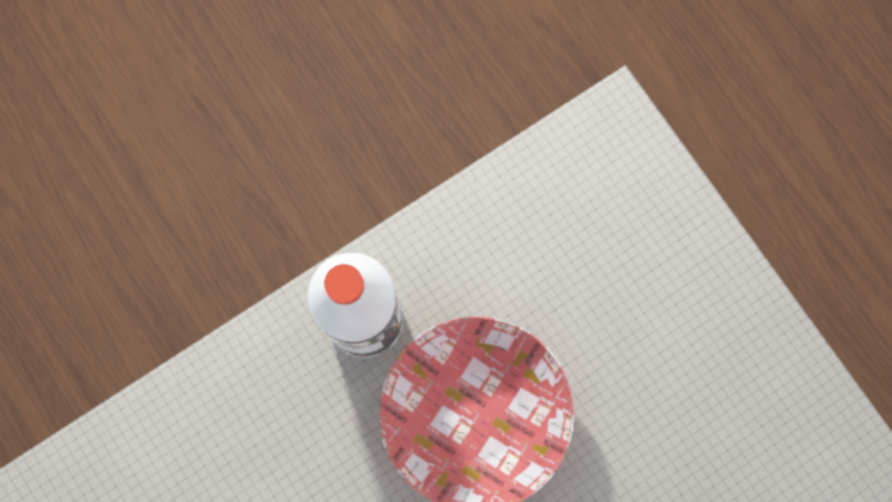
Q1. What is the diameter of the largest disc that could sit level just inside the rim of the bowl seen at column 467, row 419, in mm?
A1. 163mm

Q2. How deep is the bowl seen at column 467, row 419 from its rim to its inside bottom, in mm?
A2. 52mm

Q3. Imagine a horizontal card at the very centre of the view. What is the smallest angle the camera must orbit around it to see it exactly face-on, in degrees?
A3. 11°

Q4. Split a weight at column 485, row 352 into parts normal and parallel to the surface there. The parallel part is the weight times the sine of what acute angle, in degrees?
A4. 44°

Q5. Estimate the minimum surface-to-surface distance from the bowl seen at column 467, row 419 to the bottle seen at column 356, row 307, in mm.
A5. 16mm

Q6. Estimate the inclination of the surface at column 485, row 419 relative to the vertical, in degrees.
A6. 90°

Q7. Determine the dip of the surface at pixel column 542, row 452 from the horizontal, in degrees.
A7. 49°

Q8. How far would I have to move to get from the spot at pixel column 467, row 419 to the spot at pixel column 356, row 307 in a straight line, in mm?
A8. 207mm

